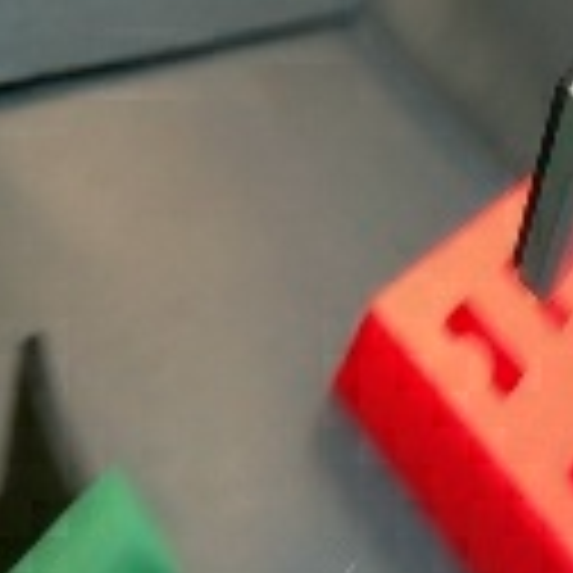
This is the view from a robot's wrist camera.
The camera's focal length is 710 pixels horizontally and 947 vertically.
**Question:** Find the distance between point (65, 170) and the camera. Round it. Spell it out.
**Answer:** Thirty-eight centimetres

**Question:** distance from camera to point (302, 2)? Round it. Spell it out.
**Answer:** Fifty-six centimetres

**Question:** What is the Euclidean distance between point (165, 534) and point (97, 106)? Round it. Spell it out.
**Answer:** Twenty centimetres

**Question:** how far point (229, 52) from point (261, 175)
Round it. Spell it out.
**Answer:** Ten centimetres

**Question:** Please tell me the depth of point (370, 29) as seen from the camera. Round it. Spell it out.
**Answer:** Sixty-one centimetres

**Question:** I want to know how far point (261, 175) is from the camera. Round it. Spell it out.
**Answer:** Forty-four centimetres

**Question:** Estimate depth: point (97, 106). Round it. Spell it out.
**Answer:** Forty-two centimetres

